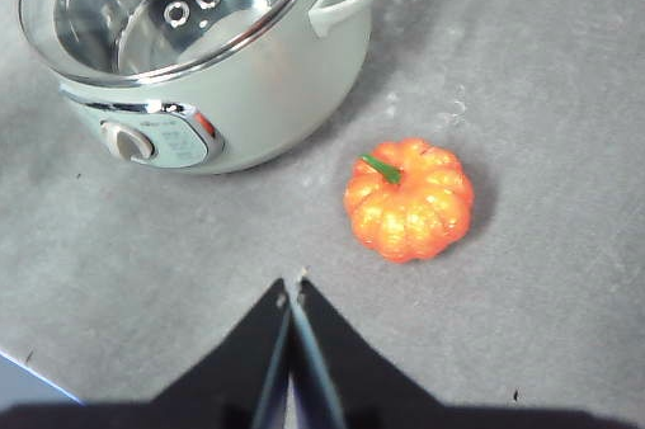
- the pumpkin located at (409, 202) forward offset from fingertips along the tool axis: 21.8 centimeters
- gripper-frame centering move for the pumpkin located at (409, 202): right by 7.5 centimeters, down by 7.1 centimeters
